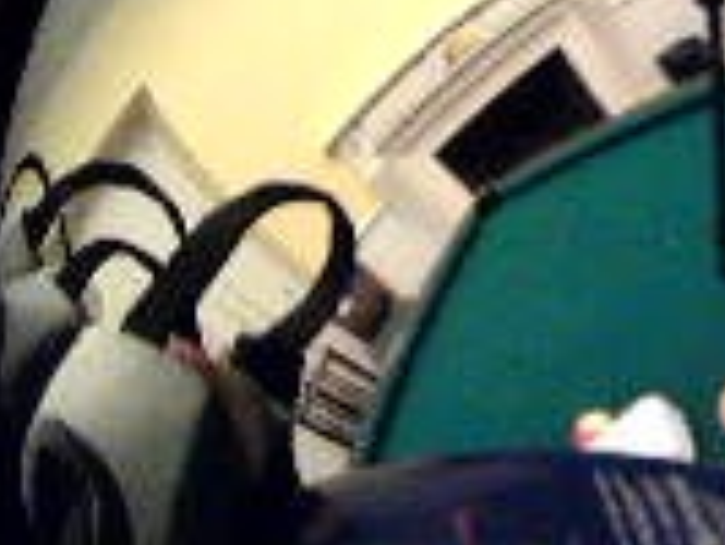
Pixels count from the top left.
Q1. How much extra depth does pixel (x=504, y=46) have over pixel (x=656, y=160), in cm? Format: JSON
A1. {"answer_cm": 182}

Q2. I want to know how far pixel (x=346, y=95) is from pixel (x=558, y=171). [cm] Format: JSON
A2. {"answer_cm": 225}

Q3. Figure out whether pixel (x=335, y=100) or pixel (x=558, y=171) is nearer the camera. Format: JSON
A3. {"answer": "pixel (x=558, y=171)"}

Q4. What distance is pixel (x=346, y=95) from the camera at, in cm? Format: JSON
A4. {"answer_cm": 309}

